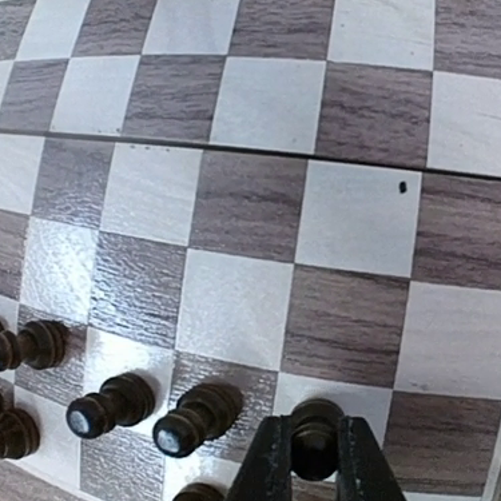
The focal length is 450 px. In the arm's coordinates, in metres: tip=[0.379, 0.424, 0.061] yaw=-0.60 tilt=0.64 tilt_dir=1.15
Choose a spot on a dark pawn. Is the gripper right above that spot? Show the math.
Dark pawn: pixel (126, 401)
Spot straight below the gripper: (313, 439)
Error right in the picture ≈ -0.053 m
Error up in the picture ≈ 0.003 m
Picture right, in the arm's axes = (cos(yaw), sin(yaw)) = (cos(-0.60), sin(-0.60)) = (0.825, -0.565)
Picture up, in the arm's axes = (-sin(yaw), cos(yaw)) = (0.565, 0.825)
Move = error right × picture right + error up × picture up = -0.053 × (0.825, -0.565) + 0.003 × (0.565, 0.825) = (-0.042, 0.032) m
Target = tip + move = (0.379, 0.424) + (-0.042, 0.032) = (0.337, 0.456) m
Distance to move = √((-0.042)² + 0.032²) = 0.053 m
Lined up (within 0.02 m)? 0.053 ≥ 0.02, so no
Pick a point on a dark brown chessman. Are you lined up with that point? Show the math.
Dark brown chessman: pixel (10, 437)
Spot straight below the gripper: (313, 439)
Error right in the picture ≈ -0.100 m
Error up in the picture ≈ -0.017 m
Picture right, in the arm's axes = (cos(yaw), sin(yaw)) = (cos(-0.60), sin(-0.60)) = (0.825, -0.565)
Picture up, in the arm's axes = (-sin(yaw), cos(yaw)) = (0.565, 0.825)
Move = error right × picture right + error up × picture up = -0.100 × (0.825, -0.565) + (-0.017) × (0.565, 0.825) = (-0.092, 0.042) m
Target = tip + move = (0.379, 0.424) + (-0.092, 0.042) = (0.287, 0.466) m
Distance to move = √((-0.092)² + 0.042²) = 0.101 m
Lined up (within 0.02 m)? 0.101 ≥ 0.02, so no
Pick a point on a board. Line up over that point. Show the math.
Board: pixel (340, 233)
Spot straight below the gripper: (313, 439)
Error right in the picture ≈ 0.006 m
Error up in the picture ≈ 0.049 m
Picture right, in the arm's axes = (cos(yaw), sin(yaw)) = (cos(-0.60), sin(-0.60)) = (0.825, -0.565)
Picture up, in the arm's axes = (-sin(yaw), cos(yaw)) = (0.565, 0.825)
Move = error right × picture right + error up × picture up = 0.006 × (0.825, -0.565) + 0.049 × (0.565, 0.825) = (0.033, 0.037) m
Target = tip + move = (0.379, 0.424) + (0.033, 0.037) = (0.412, 0.461) m
Distance to move = √(0.033² + 0.037²) = 0.050 m
Lined up before the move (within 0.02 m)? 0.050 ≥ 0.02, so no
